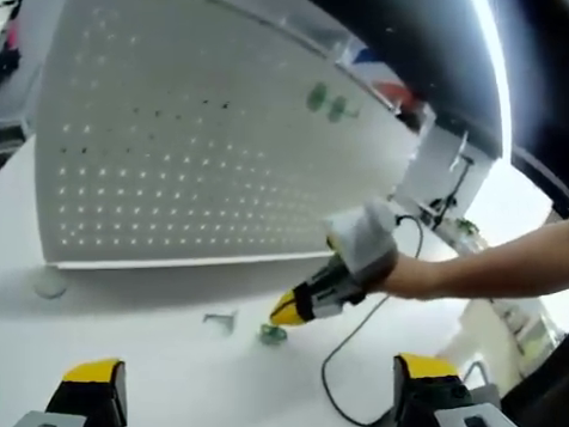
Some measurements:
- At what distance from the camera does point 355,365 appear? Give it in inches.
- Approximately 13.8 in.
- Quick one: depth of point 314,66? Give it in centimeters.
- Approximately 31.6 cm.
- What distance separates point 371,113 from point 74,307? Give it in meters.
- Approximately 0.562 m.
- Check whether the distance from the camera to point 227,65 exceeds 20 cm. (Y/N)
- Y.
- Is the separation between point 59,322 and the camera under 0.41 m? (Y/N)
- Y.
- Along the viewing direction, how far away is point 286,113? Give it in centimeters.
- Approximately 33.9 cm.
